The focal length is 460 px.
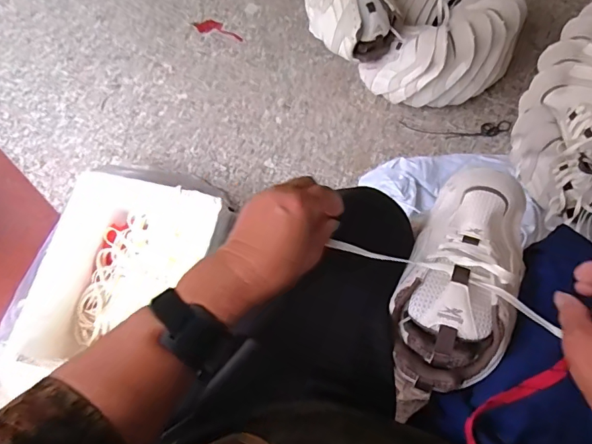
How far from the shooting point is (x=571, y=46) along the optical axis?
73.6 centimetres

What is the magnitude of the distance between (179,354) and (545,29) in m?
1.131

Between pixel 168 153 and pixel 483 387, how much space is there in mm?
818

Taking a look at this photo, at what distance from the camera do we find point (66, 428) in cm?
28.9

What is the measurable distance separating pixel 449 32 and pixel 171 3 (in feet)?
2.222

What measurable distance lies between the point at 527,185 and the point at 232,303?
0.716 metres

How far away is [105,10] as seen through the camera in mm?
1137

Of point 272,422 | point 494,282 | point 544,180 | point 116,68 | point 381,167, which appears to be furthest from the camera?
point 116,68

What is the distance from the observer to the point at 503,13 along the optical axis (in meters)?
0.852

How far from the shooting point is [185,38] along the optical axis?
1103 mm

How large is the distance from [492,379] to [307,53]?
2.852 feet

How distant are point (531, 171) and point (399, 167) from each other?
9.89 inches

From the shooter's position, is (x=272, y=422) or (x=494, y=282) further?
(x=494, y=282)

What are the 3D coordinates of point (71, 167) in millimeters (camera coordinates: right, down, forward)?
(-468, -112, 1017)

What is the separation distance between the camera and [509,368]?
390 millimetres

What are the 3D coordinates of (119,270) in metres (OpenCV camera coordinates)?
(-0.320, 0.090, 0.869)

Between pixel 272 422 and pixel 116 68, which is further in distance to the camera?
pixel 116 68

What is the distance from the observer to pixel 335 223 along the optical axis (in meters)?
0.422

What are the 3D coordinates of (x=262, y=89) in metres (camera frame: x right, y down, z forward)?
(-0.069, -0.291, 1.035)

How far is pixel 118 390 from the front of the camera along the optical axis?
0.312m

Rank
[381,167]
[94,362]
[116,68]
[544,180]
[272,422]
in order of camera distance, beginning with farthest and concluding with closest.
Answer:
[116,68]
[381,167]
[544,180]
[272,422]
[94,362]

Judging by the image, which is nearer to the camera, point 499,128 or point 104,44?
point 499,128

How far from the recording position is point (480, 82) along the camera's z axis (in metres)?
0.905
